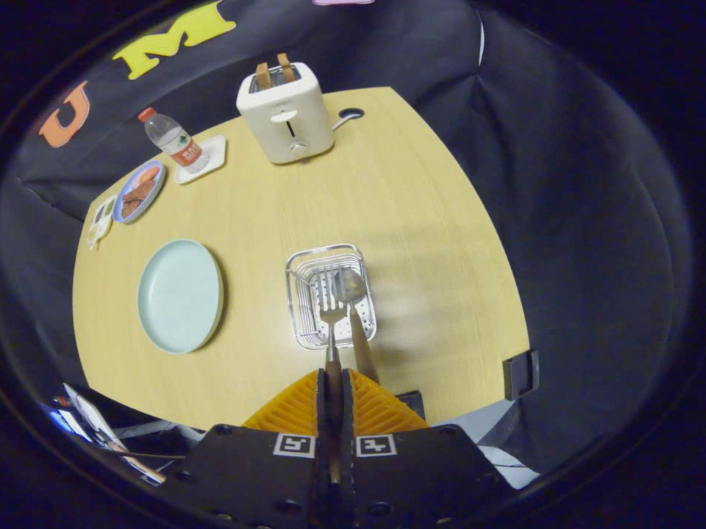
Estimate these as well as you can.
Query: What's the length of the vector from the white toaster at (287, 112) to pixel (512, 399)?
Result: roughly 570 mm
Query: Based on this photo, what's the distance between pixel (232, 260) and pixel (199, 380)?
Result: roughly 233 mm
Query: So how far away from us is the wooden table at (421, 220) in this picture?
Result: roughly 347 mm
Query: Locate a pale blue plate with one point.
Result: (180, 295)
